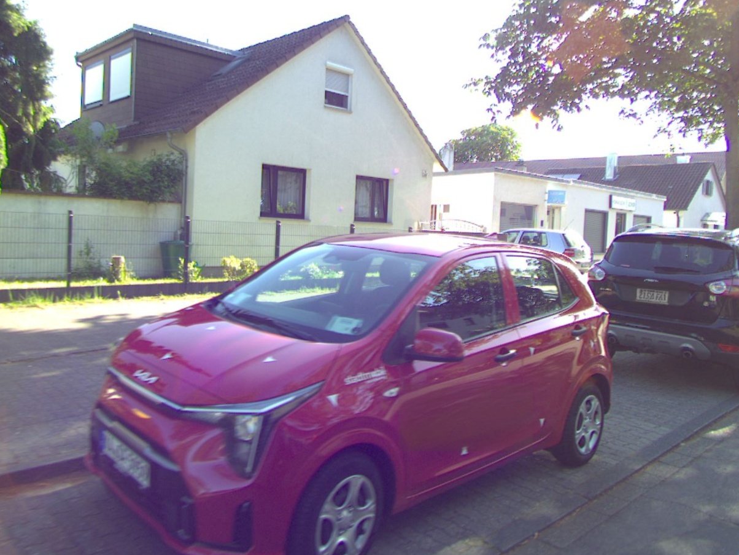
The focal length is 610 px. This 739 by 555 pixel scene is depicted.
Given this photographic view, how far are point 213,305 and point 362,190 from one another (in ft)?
46.5

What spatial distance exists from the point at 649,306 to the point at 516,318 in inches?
130

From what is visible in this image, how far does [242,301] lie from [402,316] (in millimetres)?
1308

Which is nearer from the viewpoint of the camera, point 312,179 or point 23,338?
point 23,338

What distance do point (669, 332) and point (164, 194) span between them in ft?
34.0

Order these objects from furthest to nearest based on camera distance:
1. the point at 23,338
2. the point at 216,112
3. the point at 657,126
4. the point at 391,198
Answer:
1. the point at 657,126
2. the point at 391,198
3. the point at 216,112
4. the point at 23,338

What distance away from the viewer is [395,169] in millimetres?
17782

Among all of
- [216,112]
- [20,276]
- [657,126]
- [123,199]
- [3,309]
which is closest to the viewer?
[3,309]

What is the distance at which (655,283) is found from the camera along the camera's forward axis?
7.18 m

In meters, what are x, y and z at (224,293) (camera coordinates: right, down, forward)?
(-0.92, 0.10, 3.75)

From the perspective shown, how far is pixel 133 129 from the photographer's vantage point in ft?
45.2

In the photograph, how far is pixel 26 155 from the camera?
11922 mm

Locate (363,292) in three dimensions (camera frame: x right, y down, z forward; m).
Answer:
(-0.06, 0.11, 4.64)

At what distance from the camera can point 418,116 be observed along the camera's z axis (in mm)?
17975

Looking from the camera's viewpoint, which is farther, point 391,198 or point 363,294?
point 391,198

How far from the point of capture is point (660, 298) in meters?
7.12

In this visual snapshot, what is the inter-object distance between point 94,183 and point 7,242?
7.54 ft

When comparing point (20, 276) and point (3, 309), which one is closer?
point (3, 309)

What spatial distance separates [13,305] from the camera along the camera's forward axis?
7.39 metres

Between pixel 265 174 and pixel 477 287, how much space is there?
37.9 ft

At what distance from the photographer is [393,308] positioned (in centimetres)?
441

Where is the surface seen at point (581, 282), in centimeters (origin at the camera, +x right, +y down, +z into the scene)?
(144, 2, 452)

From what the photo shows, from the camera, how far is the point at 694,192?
3870 cm
